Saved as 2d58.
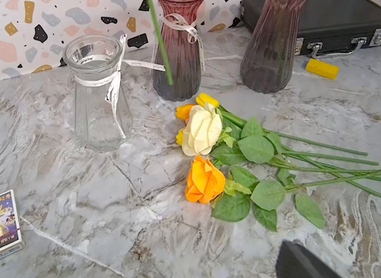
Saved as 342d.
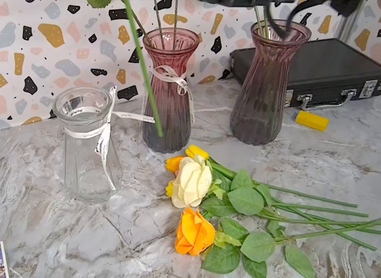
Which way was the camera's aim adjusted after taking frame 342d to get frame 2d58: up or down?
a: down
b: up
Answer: a
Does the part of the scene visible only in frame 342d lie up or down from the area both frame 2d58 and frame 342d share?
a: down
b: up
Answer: b
